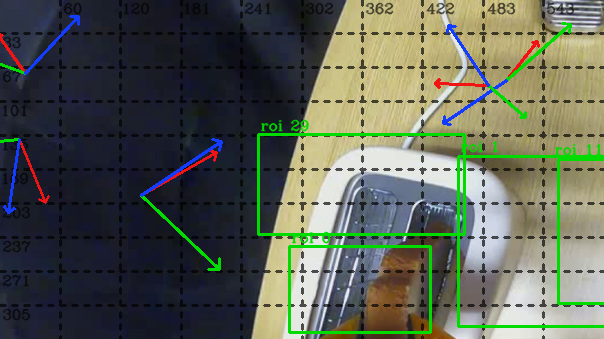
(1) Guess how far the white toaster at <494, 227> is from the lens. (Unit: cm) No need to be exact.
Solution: Roughly 17 cm from the viewpoint.
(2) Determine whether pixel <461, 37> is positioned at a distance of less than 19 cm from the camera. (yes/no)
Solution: No.
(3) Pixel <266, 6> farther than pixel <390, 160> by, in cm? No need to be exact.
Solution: That's about 52 cm.
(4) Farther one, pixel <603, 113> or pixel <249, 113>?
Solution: Pixel <249, 113>, I'd say.
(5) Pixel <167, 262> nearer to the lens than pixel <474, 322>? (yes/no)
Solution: No.
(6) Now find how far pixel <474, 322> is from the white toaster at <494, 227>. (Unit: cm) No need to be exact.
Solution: They're about 6 cm apart.
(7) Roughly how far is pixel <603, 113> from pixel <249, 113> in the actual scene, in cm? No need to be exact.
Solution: The distance is about 72 cm.
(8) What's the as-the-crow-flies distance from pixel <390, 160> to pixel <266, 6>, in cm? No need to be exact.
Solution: roughly 67 cm
